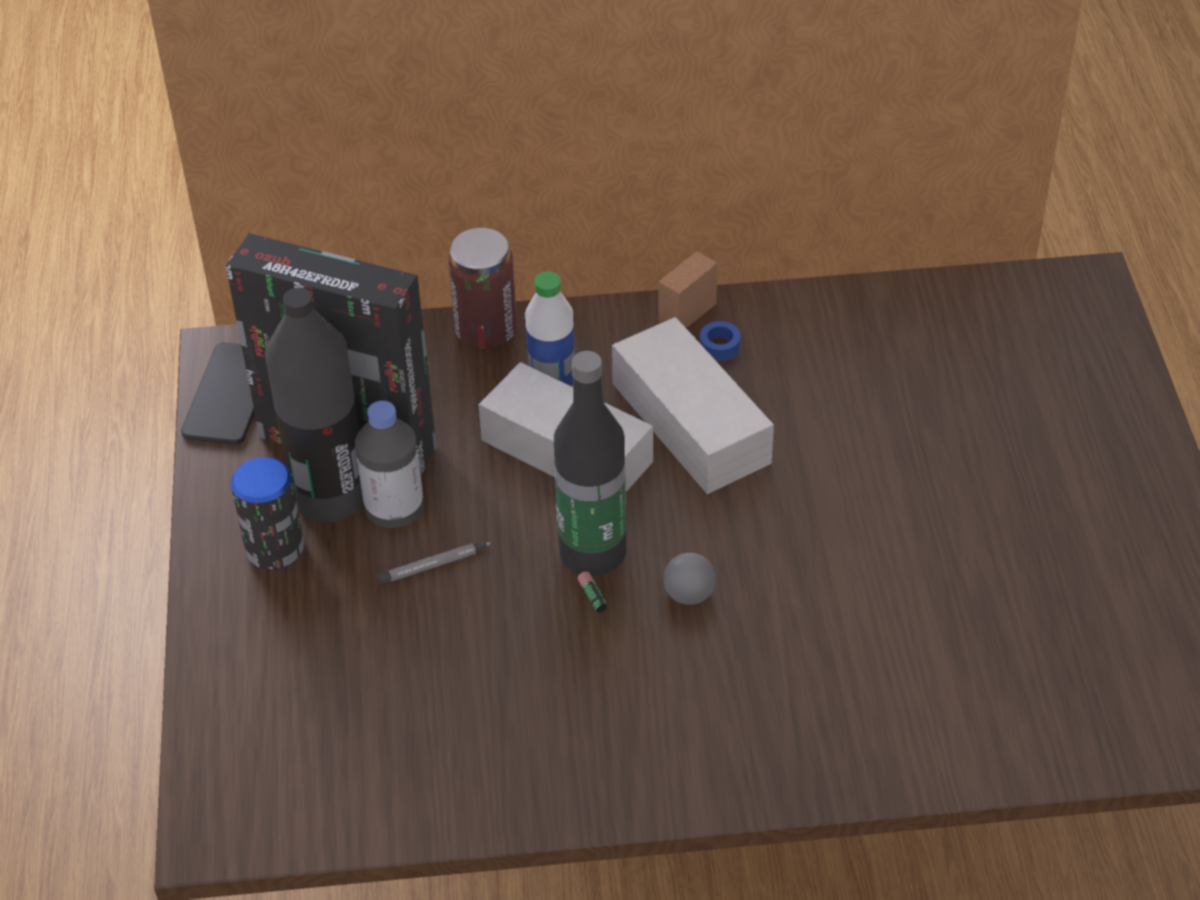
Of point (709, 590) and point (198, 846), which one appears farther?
point (709, 590)

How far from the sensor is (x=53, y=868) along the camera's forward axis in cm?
296.8

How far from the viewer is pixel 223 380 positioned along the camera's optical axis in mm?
2605

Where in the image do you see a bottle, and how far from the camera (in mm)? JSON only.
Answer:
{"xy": [389, 468], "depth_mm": 2379}

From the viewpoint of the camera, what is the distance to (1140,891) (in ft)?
9.555

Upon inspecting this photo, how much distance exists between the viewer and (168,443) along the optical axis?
11.488ft

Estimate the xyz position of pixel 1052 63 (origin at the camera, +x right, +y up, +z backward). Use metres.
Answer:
(0.615, 0.526, -2.933)

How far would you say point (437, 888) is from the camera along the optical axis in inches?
115.57

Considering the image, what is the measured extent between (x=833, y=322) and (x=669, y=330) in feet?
0.753

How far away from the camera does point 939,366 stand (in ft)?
8.565

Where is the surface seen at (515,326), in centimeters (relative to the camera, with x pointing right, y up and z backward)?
(-10.4, 15.2, -265.0)

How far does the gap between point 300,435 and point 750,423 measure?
0.510 meters

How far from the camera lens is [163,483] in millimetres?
3443

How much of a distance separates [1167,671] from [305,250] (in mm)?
1035

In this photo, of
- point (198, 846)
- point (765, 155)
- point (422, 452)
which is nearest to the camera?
point (198, 846)

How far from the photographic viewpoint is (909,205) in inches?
121.97

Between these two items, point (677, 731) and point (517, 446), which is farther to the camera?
point (517, 446)

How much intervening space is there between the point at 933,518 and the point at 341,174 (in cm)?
99.9
